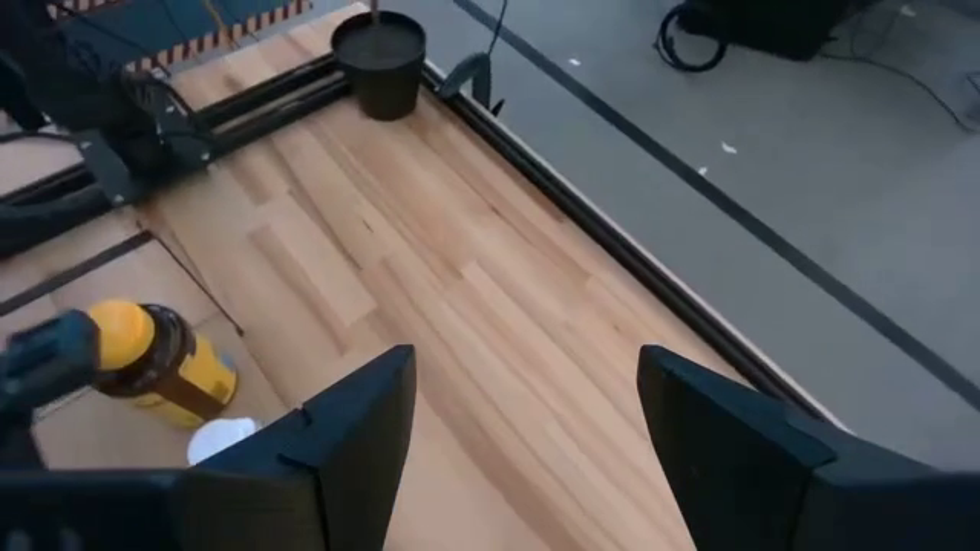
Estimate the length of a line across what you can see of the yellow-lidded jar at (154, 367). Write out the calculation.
True size ≈ 7.1 cm
Edge pixels: (138, 406), (177, 314)
Size in the image = √((177 - 138)² + (406 - 314)²) = 100 px
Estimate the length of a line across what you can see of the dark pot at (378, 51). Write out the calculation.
True size ≈ 10.5 cm
Edge pixels: (339, 65), (423, 65)
Size in the image = 423 - 339 = 84 px
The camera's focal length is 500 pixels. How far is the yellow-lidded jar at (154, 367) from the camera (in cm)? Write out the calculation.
Depth = focal length · true size / size in the image = 500 · 7.1 / 100 = 35.5 cm
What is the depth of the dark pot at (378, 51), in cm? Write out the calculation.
Depth = focal length · true size / size in the image = 500 · 10.5 / 84 = 62.5 cm
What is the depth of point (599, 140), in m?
1.907
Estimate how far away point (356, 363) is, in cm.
52.2
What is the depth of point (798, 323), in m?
1.560
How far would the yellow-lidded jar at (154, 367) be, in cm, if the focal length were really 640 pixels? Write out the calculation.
Depth = focal length · true size / size in the image = 640 · 7.1 / 100 = 45.4 cm
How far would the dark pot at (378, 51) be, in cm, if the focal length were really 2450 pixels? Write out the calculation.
Depth = focal length · true size / size in the image = 2450 · 10.5 / 84 = 306.2 cm
